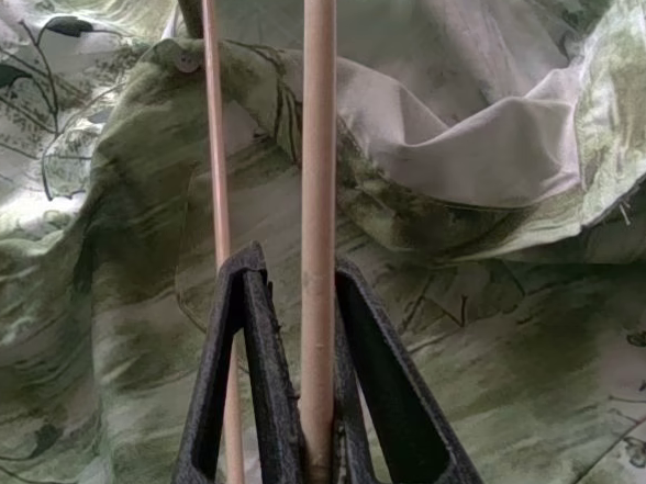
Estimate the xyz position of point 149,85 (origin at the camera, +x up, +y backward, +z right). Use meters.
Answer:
(0.065, -0.292, -0.073)

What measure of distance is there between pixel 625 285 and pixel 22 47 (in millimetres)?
299

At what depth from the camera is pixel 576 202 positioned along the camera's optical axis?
0.848 ft

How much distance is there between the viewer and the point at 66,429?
0.282 meters

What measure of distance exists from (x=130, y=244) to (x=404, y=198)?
11.7 centimetres

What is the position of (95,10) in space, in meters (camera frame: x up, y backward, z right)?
(0.129, -0.390, -0.128)

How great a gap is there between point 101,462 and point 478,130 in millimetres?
194

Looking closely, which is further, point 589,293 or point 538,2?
point 538,2

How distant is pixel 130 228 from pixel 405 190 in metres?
0.117

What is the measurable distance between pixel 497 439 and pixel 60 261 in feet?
0.609

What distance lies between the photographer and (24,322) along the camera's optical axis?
0.937ft

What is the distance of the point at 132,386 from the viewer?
10.84 inches

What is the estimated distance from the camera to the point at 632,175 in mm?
243

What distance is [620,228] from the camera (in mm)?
256

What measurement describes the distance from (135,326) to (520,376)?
0.497 feet

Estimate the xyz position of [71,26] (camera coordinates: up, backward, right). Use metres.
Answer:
(0.115, -0.371, -0.134)

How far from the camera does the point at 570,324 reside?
27.2 cm

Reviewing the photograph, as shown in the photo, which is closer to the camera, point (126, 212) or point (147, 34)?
point (126, 212)

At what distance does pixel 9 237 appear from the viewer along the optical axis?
298 millimetres

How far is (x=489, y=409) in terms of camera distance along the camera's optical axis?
10.32 inches

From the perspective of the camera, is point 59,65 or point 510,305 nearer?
point 510,305
